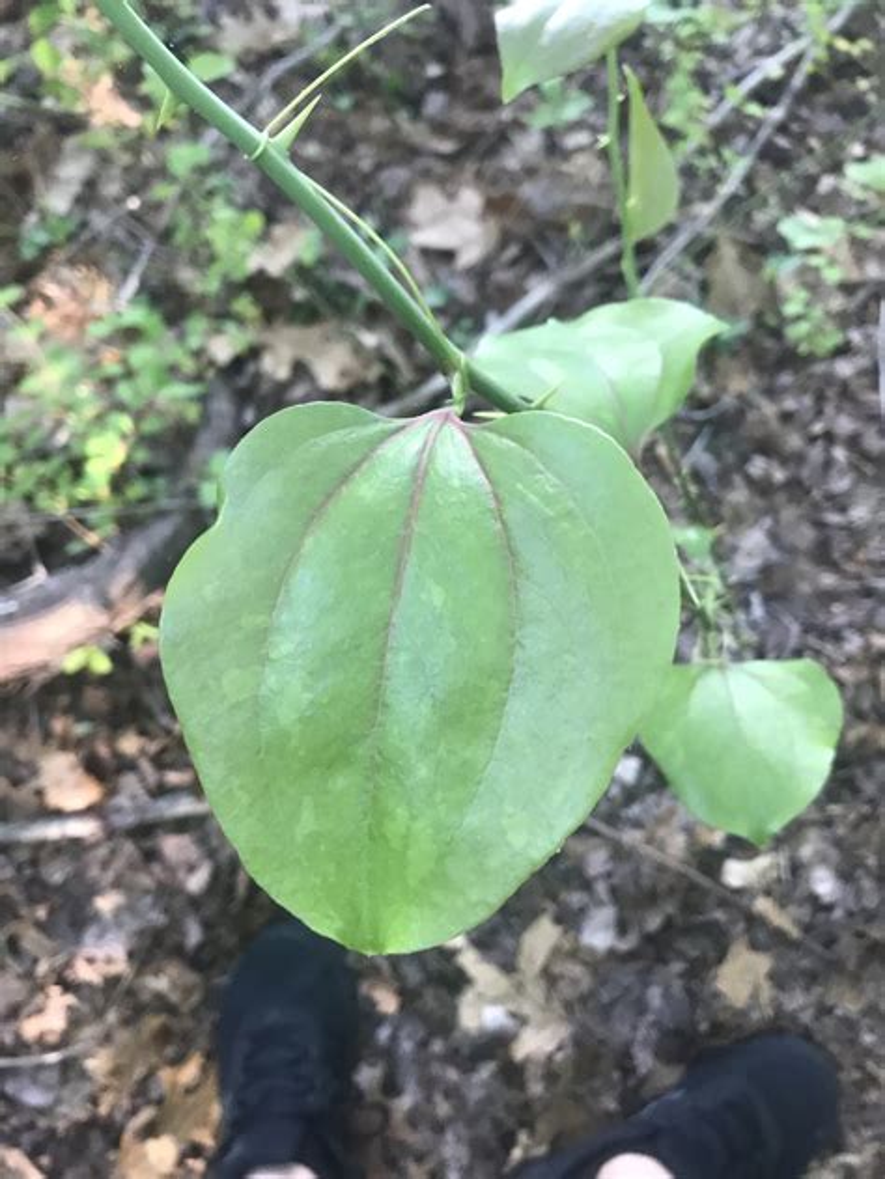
the depth at the black sneaker at (725, 1116), in m?

around 1.20 metres

What's the spatial distance between the black sneaker at (725, 1116) and the surface at (850, 418), in m?

around 0.52 metres

More than 0.6 metres between the camera and the surface at (478, 944)?

yes

Tell me the distance from the viewpoint to the surface at (592, 877). Answer in m.

around 1.20 metres

Is the surface at (850, 418) in excess of 0.7 metres from the lens?

yes

From this vantage point, how far off is the surface at (641, 394), in m?

around 0.93 metres

